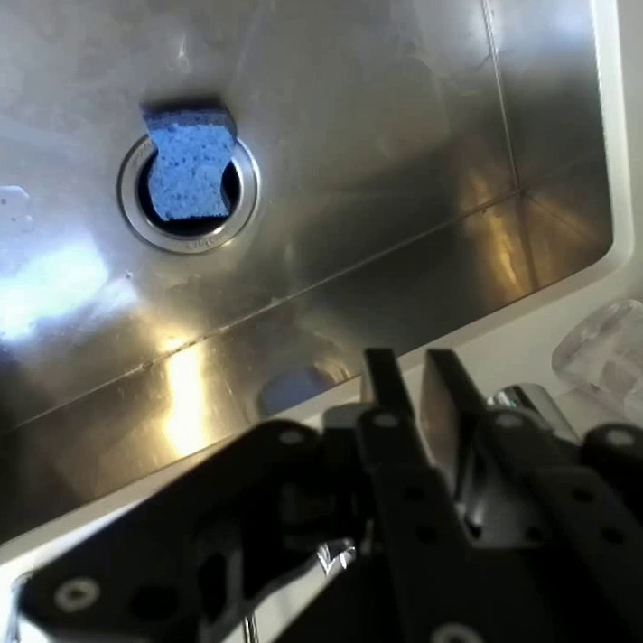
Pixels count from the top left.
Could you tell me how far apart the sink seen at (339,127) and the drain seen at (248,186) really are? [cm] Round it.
Best guess: 9 cm.

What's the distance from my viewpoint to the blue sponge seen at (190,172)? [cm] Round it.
It's about 55 cm away.

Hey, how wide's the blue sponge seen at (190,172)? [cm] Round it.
6 cm wide.

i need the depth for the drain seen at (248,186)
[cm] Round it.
Roughly 57 cm.

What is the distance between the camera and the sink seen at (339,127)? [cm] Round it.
56 cm or so.

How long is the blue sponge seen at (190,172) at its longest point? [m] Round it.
I make the blue sponge seen at (190,172) about 0.09 m.

